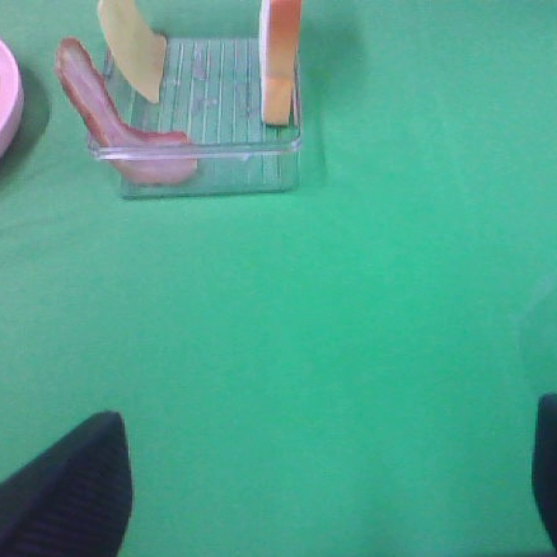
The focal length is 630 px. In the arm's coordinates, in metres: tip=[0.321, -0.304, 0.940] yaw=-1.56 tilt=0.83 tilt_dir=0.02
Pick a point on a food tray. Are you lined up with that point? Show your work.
Food tray: pixel (201, 153)
Where the gripper would land if lowered vertically: (315, 545)
Gap right in the picture ≈ -0.071 m
Gap up in the picture ≈ 0.225 m
Picture right, in the arm's axes = (cos(yaw), sin(yaw)) = (cos(-1.56), sin(-1.56)) = (0.011, -1.000)
Picture up, in the arm's axes = (-sin(yaw), cos(yaw)) = (1.000, 0.011)
Move = gap right · picture right + gap up · picture up = -0.071 · (0.011, -1.000) + 0.225 · (1.000, 0.011) = (0.224, 0.073) m
New position = tip + move = (0.321, -0.304) + (0.224, 0.073) = (0.545, -0.231) m
Length of the move = √(0.224² + 0.073²) = 0.236 m
Lined up (within 0.02 m)? 0.236 ≥ 0.02, so no
